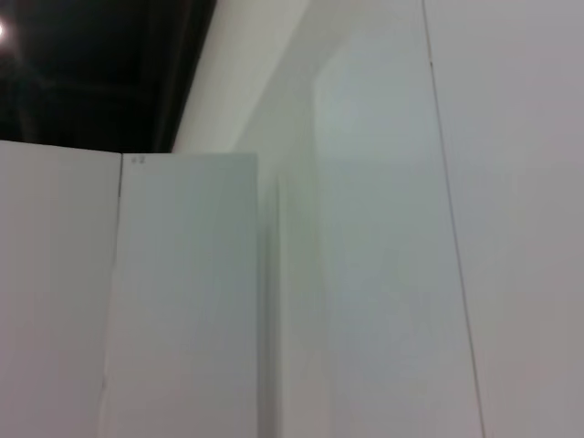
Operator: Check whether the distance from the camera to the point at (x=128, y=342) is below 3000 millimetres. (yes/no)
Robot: Yes.
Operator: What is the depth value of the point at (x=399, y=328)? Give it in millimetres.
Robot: Approx. 744 millimetres.
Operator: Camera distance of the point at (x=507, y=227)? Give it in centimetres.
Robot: Approx. 57.3 centimetres.
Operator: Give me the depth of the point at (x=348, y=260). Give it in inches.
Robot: Approx. 35.7 inches.
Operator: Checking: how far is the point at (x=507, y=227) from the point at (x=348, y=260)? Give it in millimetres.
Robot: Approx. 365 millimetres.
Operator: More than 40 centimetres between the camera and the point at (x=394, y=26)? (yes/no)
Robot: Yes.
